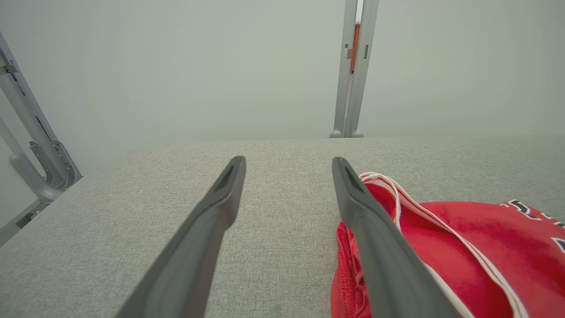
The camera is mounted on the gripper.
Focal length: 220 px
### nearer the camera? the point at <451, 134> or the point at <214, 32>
the point at <214, 32>

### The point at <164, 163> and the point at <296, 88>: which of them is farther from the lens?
the point at <296, 88>

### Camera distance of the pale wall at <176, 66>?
approx. 62 centimetres

